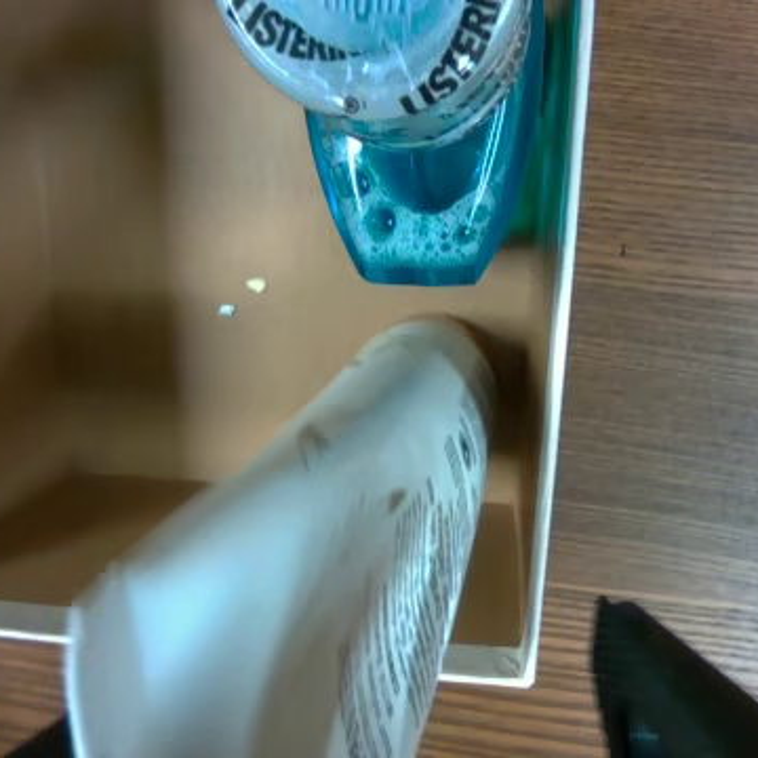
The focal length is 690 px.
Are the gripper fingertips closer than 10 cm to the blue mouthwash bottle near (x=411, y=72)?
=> yes
